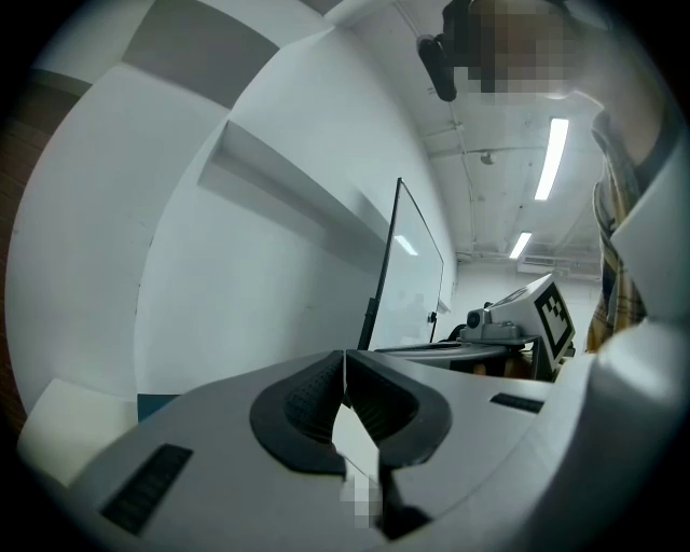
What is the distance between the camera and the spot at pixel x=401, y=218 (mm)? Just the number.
693
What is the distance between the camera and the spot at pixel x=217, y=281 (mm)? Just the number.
440
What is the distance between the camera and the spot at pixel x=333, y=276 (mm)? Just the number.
809
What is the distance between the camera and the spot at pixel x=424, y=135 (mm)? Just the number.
1375
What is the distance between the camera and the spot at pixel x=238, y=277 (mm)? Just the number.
490
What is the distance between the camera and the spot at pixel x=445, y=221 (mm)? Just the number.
2435
